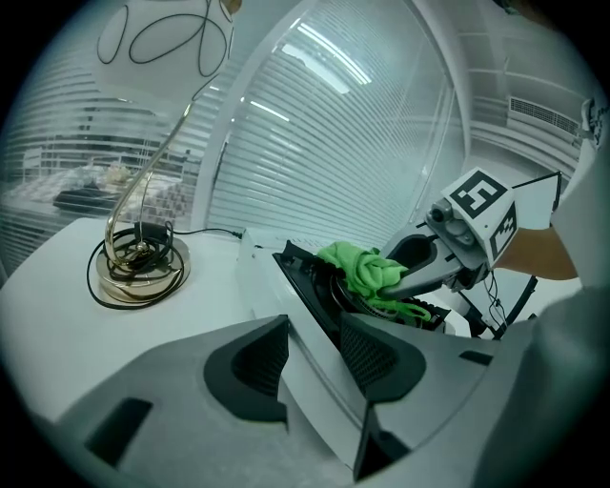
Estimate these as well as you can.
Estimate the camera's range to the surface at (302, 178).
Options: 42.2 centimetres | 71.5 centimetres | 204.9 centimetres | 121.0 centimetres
42.2 centimetres
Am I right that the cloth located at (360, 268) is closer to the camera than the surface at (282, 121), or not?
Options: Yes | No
Yes
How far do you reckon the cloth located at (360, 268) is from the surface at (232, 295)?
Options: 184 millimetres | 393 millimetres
184 millimetres
